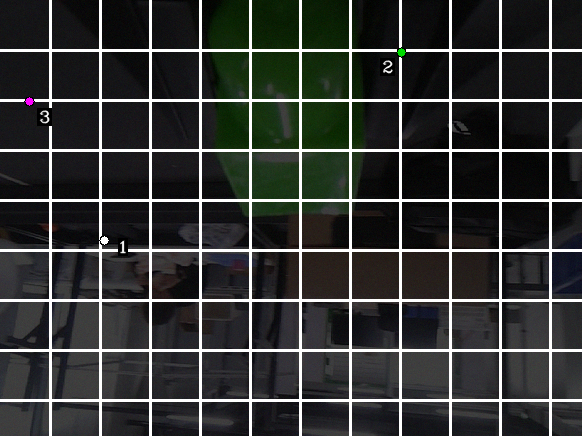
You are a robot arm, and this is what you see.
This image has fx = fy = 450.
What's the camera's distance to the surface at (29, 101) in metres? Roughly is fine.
0.7 m
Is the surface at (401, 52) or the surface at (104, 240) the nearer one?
the surface at (401, 52)
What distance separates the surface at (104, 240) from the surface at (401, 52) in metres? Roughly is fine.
2.2 m
